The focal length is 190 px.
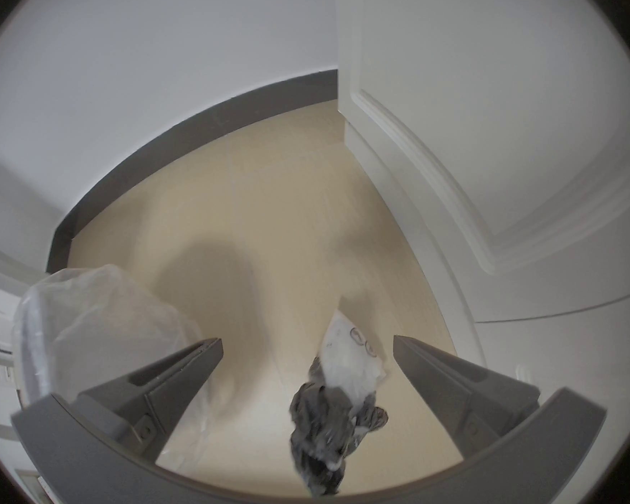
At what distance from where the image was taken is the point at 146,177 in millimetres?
416

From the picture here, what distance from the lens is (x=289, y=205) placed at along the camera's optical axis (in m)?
0.336

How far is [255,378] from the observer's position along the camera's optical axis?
243 mm

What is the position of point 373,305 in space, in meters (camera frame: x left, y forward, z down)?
(-0.089, 0.269, 0.080)

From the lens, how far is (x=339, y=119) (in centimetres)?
41.2

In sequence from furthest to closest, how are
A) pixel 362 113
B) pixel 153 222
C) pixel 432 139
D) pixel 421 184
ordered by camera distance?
pixel 153 222, pixel 362 113, pixel 421 184, pixel 432 139

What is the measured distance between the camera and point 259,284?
0.955ft

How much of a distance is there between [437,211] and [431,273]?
109 millimetres

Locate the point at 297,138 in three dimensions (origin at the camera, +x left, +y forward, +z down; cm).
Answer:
(4.0, 39.7, -26.9)

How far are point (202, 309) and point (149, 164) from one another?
0.468 metres

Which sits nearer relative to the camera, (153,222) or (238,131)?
(153,222)

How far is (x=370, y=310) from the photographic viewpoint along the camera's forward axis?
10.53 inches

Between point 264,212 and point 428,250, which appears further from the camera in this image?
point 264,212

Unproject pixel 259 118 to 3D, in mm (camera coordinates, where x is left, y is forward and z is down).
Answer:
(150, 428, -369)

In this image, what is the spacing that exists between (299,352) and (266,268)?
14.2 centimetres

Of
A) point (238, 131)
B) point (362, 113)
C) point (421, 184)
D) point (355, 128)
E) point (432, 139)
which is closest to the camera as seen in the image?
point (432, 139)

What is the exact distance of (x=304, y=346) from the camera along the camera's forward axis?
10.08 inches

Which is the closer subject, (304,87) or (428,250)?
(428,250)

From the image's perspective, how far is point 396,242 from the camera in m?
0.298

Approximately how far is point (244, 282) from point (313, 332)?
0.137 meters

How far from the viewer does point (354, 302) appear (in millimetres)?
273

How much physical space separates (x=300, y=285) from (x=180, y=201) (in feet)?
1.145

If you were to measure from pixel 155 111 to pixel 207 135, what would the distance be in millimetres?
154
